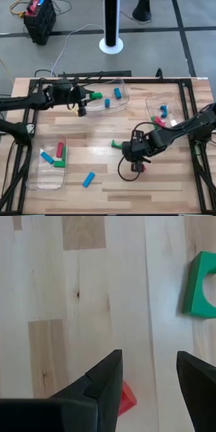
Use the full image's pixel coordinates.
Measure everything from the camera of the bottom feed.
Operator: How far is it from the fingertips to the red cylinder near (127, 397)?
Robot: roughly 0.092 metres
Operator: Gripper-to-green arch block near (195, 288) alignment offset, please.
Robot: 0.047 metres right / 0.023 metres up
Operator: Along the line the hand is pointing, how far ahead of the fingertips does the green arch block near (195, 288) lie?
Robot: roughly 0.088 metres
